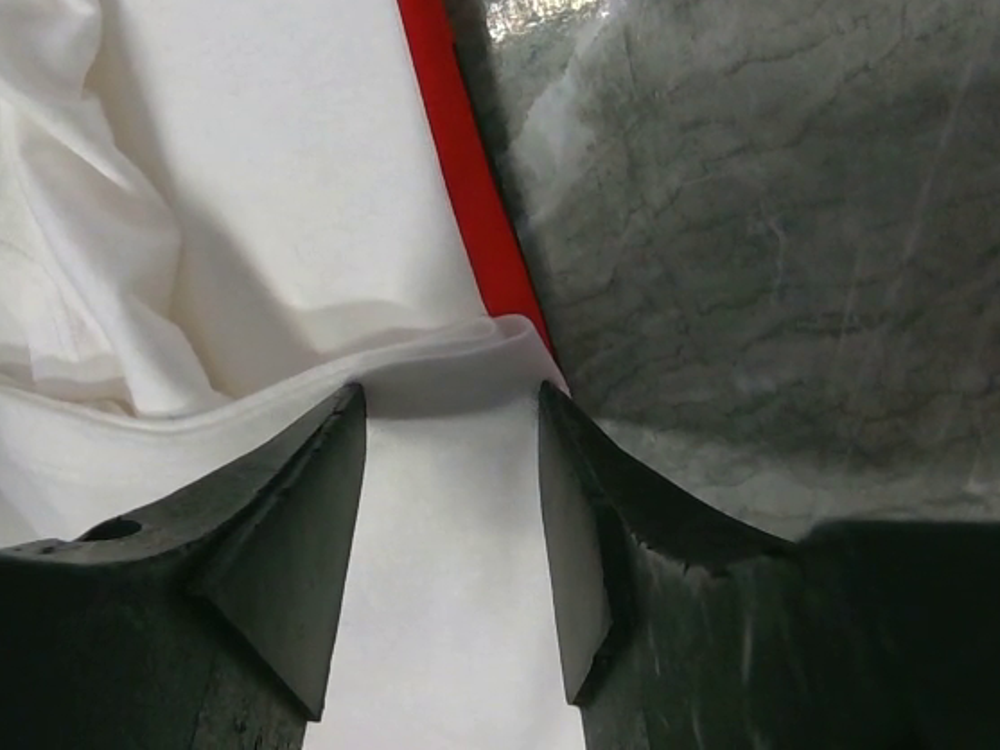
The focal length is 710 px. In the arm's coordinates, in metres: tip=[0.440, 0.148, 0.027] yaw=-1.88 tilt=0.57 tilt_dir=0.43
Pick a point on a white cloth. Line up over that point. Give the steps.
White cloth: at (169, 221)
Going straight down, the gripper lands at: (448, 402)
Gap right in the image ≈ -0.072 m
Gap up in the image ≈ 0.031 m
Image right, in the arm's axes = (cos(yaw), sin(yaw)) = (cos(-1.88), sin(-1.88)) = (-0.304, -0.953)
Image up, in the arm's axes = (-sin(yaw), cos(yaw)) = (0.953, -0.304)
Move = gap right · image right + gap up · image up = -0.072 · (-0.304, -0.953) + 0.031 · (0.953, -0.304) = (0.051, 0.059) m
Goal = tip + move = (0.440, 0.148) + (0.051, 0.059) = (0.491, 0.207) m
Distance to move = √(0.051² + 0.059²) = 0.078 m
Lined up before the move (within 0.02 m)? 0.078 ≥ 0.02, so no
